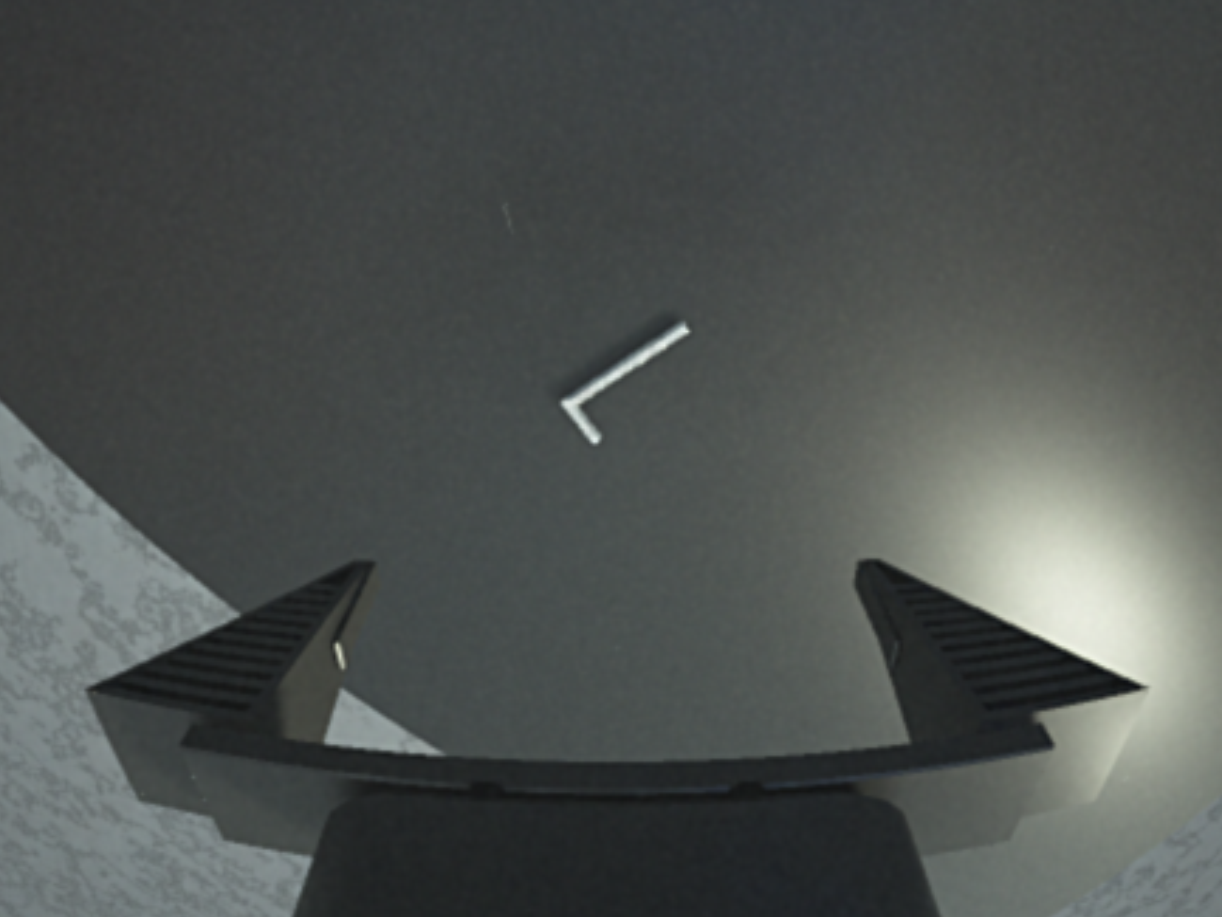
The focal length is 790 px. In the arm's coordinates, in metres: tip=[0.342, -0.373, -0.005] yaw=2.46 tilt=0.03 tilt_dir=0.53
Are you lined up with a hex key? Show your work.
Hex key: at (611, 376)
Where the gripper would land: (619, 413)
Offset right in the picture ≈ -0.001 m
Offset up in the picture ≈ 0.013 m
Picture right, in the arm's axes = (cos(yaw), sin(yaw)) = (cos(2.46), sin(2.46)) = (-0.777, 0.630)
Picture up, in the arm's axes = (-sin(yaw), cos(yaw)) = (-0.630, -0.777)
Move = offset right * picture right + offset up * picture up = -0.001 * (-0.777, 0.630) + 0.013 * (-0.630, -0.777) = (-0.007, -0.011) m
Goal = tip + move = (0.342, -0.373) + (-0.007, -0.011) = (0.335, -0.384) m
Distance to move = sqrt((-0.007)^2 + (-0.011)^2) = 0.013 m
Lined up (within 0.02 m)? 0.013 < 0.02, so yes
